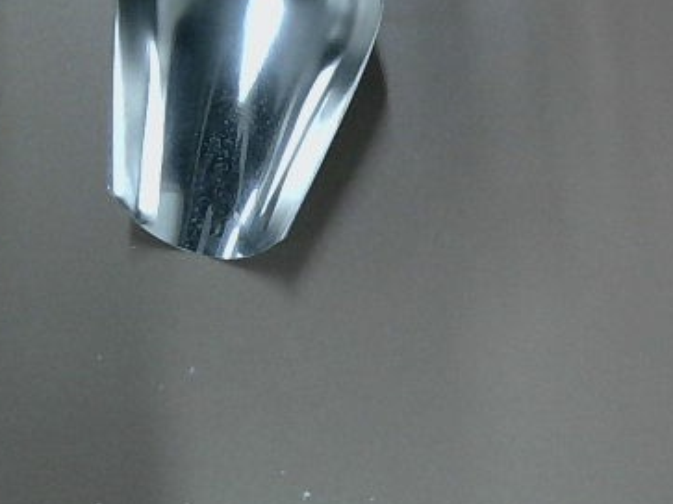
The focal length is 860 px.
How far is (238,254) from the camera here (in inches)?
12.88

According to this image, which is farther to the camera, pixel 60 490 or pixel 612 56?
pixel 612 56

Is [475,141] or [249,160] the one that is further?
[475,141]

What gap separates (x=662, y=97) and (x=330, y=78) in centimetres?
14.1

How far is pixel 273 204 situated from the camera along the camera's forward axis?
0.32 meters

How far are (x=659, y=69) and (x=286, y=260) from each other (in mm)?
174

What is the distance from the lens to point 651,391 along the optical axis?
0.34 m

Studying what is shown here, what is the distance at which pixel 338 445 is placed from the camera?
33.4 centimetres

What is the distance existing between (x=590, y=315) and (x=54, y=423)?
214 millimetres

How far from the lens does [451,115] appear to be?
349mm

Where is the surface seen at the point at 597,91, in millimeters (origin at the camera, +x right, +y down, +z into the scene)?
(108, -67, 351)

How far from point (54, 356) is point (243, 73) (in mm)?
131

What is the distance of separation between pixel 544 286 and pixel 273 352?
11.2 centimetres

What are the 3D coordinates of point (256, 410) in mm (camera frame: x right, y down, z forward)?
(-31, 62, 335)

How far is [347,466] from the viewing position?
334mm

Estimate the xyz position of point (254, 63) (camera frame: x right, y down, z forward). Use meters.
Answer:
(-0.030, -0.069, 0.320)

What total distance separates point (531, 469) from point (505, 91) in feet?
0.50

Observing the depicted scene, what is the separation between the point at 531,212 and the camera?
34.5 centimetres

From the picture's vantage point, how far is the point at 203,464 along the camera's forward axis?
0.33 meters

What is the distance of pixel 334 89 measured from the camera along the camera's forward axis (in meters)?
0.32

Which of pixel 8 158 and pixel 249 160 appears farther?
pixel 8 158
